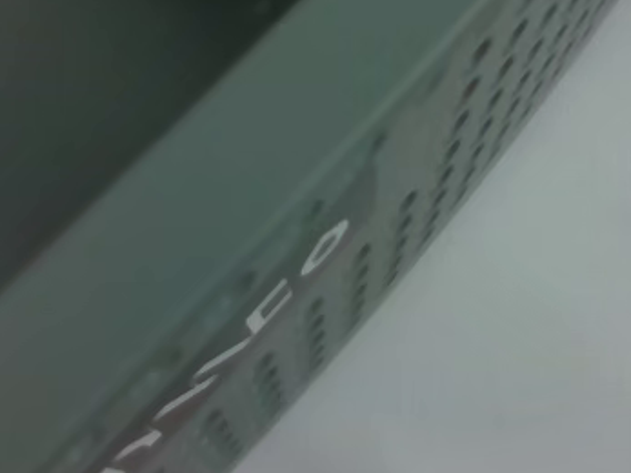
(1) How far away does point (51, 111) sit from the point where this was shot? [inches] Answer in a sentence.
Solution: Relative to the camera, point (51, 111) sits at a depth of 9.5 inches.
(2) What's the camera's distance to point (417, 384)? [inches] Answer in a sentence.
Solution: Point (417, 384) has a depth from the camera of 9.0 inches.
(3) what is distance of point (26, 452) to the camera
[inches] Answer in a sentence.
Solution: Looking through the camera, point (26, 452) is about 2.7 inches away.
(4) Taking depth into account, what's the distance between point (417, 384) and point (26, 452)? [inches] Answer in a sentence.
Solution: From point (417, 384) to point (26, 452) it is 6.5 inches.
